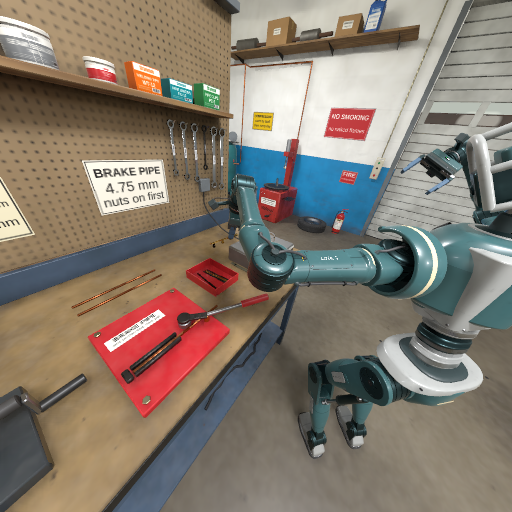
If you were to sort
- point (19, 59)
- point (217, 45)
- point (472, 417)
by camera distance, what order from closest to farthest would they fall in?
point (19, 59)
point (217, 45)
point (472, 417)

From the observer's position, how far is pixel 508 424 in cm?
123.2

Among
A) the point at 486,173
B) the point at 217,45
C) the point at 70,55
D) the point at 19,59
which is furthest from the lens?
the point at 217,45

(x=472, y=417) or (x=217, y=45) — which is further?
(x=472, y=417)

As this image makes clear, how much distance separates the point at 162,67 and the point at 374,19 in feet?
11.107

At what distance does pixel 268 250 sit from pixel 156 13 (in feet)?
3.193

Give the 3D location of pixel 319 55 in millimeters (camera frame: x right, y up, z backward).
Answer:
(1040, 3284, -3012)

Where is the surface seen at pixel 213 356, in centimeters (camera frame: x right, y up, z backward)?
(-12.4, -29.4, -53.8)

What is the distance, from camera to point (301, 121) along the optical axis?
348.8cm

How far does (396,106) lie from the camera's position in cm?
274.0

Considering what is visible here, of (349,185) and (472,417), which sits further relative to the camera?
(349,185)

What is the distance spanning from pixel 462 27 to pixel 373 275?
4082 millimetres

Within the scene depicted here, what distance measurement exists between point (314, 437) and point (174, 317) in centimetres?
102.2

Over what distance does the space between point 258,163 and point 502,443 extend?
16.064 ft

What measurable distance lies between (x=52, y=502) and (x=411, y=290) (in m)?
0.761

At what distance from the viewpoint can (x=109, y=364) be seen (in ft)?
1.556

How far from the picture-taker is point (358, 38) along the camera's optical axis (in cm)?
252.3

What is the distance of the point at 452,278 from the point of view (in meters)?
0.414

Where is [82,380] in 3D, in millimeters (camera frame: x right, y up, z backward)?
(-390, -280, -413)

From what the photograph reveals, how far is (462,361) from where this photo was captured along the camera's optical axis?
56.6 cm

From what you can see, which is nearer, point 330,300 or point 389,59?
point 330,300

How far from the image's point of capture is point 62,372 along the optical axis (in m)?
0.466

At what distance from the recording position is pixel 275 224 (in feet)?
12.307
